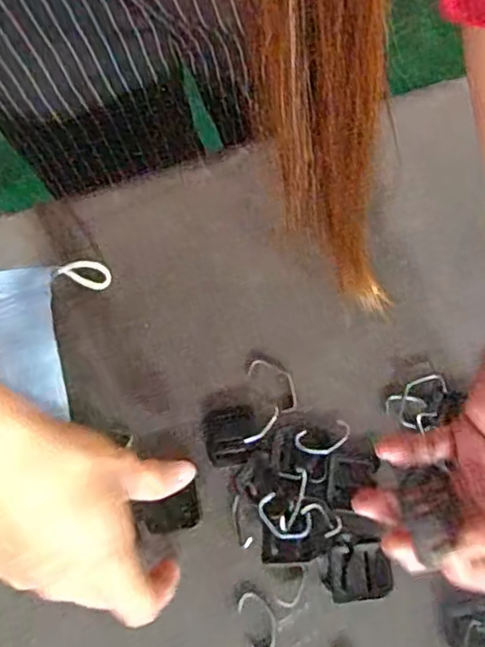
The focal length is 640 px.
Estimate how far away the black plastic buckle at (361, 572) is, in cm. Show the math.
Edge pixels: (319, 574), (393, 574)
Actual size ≈ 4.1 cm
Size in pixels = 393 - 319 = 74 px
Distance from the camera = focal length · actual size / size in pixels = 640 · 4.1 / 74 = 35.5 cm
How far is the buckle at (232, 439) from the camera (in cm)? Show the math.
Edge pixels: (228, 403), (228, 467)
Actual size ≈ 3.9 cm
Size in pixels = 467 - 403 = 64 px
Distance from the camera = focal length · actual size / size in pixels = 640 · 3.9 / 64 = 39.0 cm
